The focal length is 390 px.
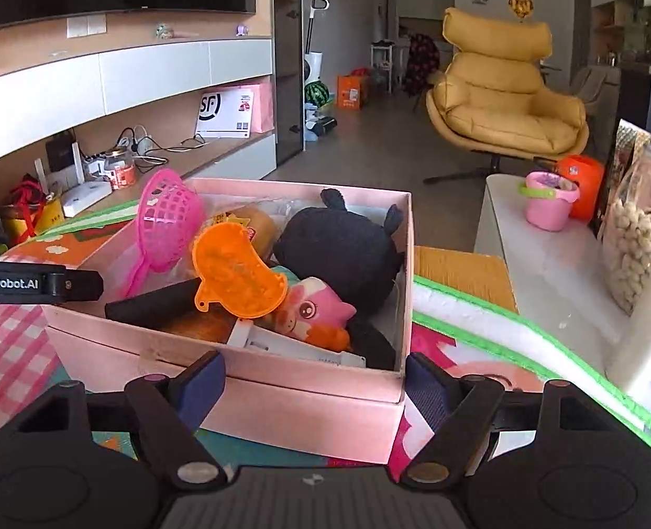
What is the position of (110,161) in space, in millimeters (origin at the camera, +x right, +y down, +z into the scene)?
(-801, -386, 1267)

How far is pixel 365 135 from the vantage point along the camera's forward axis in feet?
9.48

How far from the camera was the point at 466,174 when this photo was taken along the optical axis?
6.680ft

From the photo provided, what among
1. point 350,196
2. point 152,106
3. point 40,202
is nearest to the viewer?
point 350,196

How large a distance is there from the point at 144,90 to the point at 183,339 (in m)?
1.27

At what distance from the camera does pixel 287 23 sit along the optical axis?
1961 mm

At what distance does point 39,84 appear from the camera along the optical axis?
28.67 inches

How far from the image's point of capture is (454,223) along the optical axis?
1.62 m

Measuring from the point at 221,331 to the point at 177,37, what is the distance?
1.51 m

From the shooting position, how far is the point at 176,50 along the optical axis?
118.8 cm

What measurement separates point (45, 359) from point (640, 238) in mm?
661

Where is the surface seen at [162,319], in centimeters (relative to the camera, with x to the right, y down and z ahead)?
(-9.3, 3.2, 20.8)

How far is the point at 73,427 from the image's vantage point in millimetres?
62

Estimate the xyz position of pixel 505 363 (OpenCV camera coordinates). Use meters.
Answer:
(0.120, 0.066, 0.235)

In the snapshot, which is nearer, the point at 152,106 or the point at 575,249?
the point at 575,249

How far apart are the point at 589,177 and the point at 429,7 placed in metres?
5.50

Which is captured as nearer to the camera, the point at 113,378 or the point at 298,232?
the point at 113,378

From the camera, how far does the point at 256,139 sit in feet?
6.12

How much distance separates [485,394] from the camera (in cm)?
8.4

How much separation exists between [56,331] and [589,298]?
64.4 centimetres

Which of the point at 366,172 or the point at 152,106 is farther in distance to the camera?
the point at 366,172

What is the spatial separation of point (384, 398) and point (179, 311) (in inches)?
5.24

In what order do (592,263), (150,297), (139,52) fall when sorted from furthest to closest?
(139,52), (592,263), (150,297)
